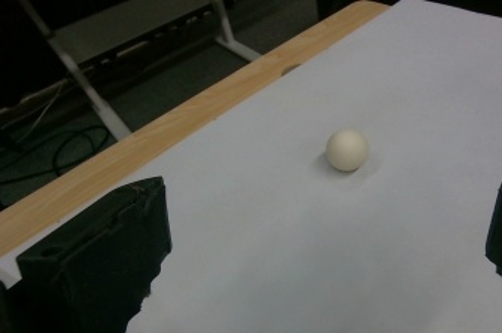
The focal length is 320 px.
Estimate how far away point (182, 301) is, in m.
0.256
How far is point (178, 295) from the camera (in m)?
0.259
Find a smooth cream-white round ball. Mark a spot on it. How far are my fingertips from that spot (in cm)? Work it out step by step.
Where the fingertips would meet: pixel (325, 200), depth ≈ 11.4 cm
Smooth cream-white round ball: pixel (347, 144), depth ≈ 29.6 cm
Ahead = object depth − fingertip depth = 29.6 − 11.4 = 18.2 cm
Right of the fingertips ≈ 3.6 cm
Down from the fingertips ≈ -3.8 cm
Total distance = √(ahead² + right² + down²) = √(18.2² + 3.6² + (-3.8)²) = 18.9 cm
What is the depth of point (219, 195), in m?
0.322
